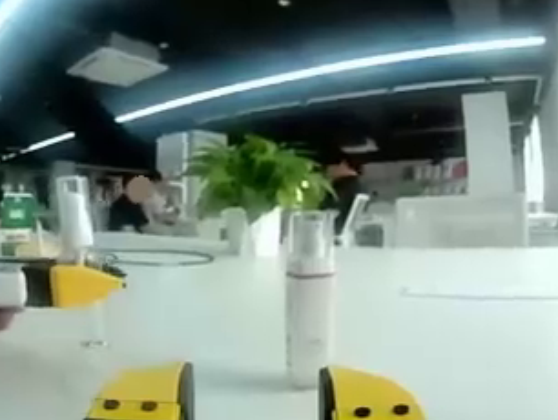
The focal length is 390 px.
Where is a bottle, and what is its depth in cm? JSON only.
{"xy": [312, 227], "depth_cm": 25.2}
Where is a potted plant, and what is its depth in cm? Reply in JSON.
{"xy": [256, 176], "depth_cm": 94.8}
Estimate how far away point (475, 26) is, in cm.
314.8
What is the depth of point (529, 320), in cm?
32.7
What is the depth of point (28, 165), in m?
5.095
